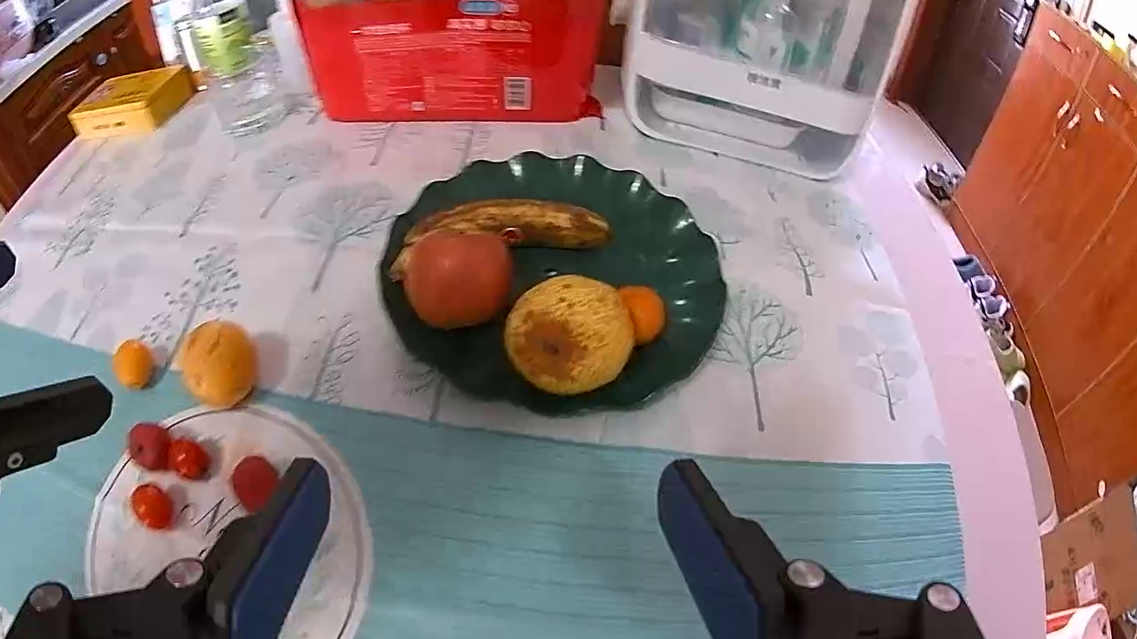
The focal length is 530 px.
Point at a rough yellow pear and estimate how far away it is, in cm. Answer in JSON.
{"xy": [568, 335], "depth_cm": 26.9}
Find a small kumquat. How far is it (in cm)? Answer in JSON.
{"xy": [134, 363], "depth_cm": 30.7}
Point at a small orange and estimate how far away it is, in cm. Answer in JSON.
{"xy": [644, 311], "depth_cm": 31.0}
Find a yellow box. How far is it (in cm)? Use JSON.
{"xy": [134, 99], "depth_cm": 51.9}
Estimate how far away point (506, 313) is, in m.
0.347
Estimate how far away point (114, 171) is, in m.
0.496
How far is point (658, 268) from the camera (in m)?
0.364
